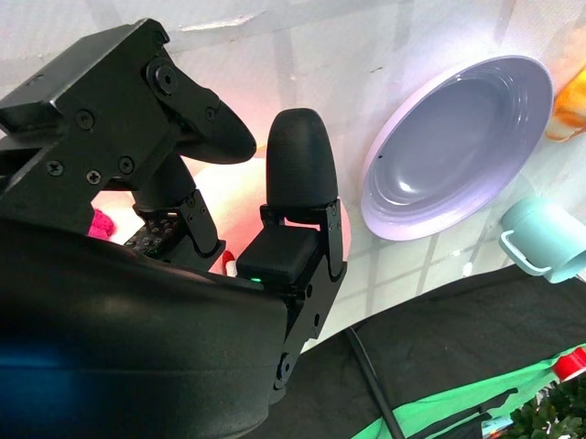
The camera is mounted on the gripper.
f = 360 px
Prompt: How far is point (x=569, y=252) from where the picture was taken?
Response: approx. 40.3 centimeters

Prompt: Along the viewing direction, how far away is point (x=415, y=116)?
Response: approx. 29.6 centimeters

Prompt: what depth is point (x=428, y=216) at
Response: approx. 39.0 centimeters

